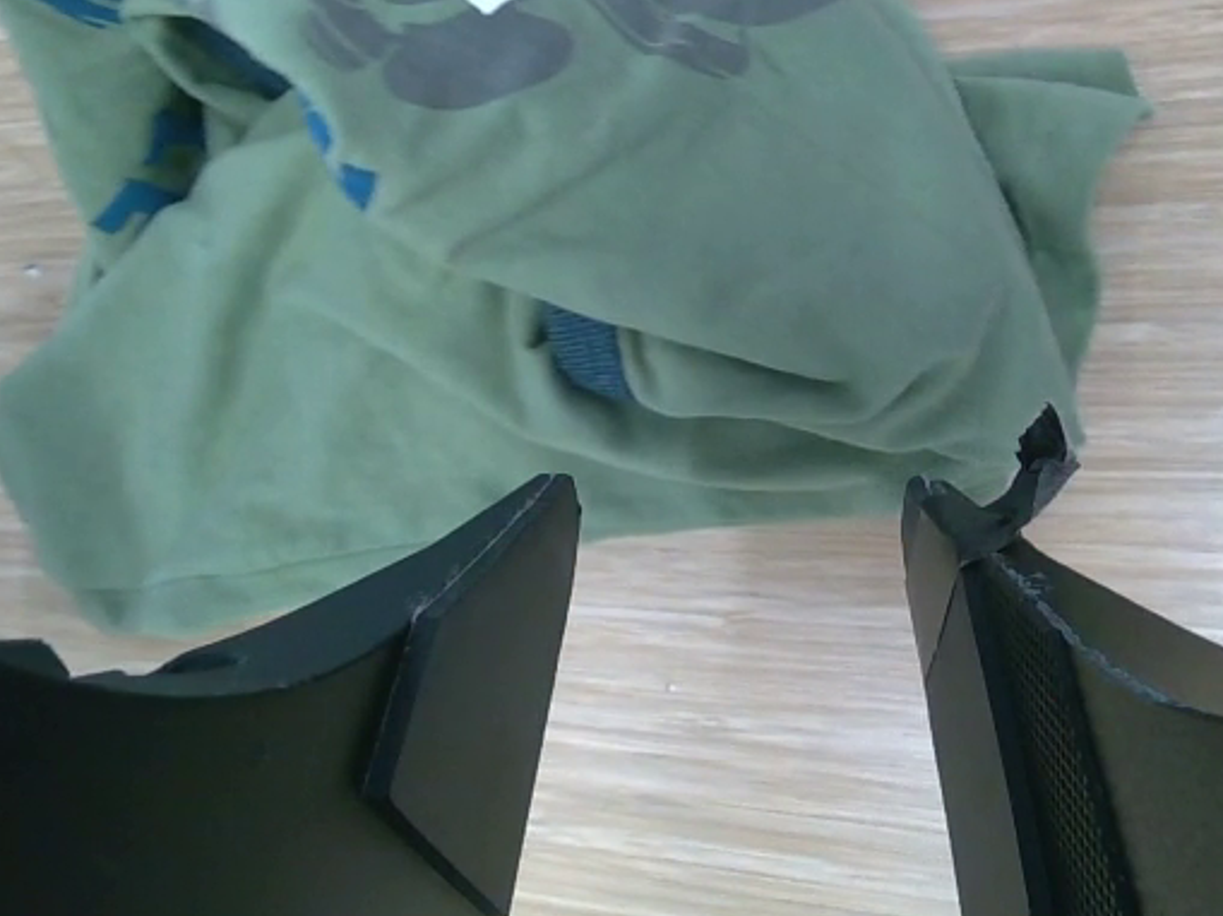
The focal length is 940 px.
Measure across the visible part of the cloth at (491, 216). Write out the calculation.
Actual span ≈ 23.9 cm
Edges: (85, 225), (1089, 205)
Apparent span = √((1089 - 85)² + (225 - 205)²) = 1004 px
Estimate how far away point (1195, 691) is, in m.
0.07
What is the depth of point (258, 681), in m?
0.07
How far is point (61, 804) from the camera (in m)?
0.04
